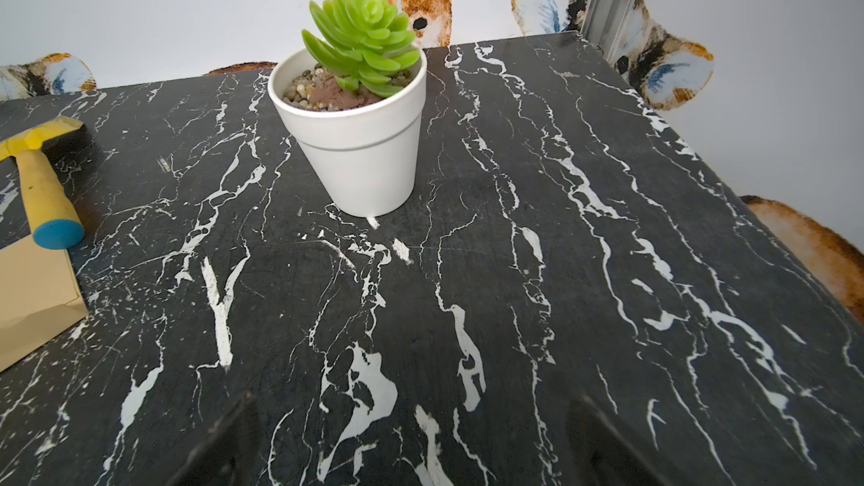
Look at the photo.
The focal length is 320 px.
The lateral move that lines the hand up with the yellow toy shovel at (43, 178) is 27.8 cm left.
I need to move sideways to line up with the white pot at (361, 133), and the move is 2.9 cm left.
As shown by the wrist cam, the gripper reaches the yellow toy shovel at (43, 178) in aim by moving up.
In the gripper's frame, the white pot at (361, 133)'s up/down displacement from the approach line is 5.3 cm up.
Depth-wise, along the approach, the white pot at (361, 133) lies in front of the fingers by 10.8 cm.
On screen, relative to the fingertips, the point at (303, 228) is higher.
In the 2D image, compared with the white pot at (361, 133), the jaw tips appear lower.
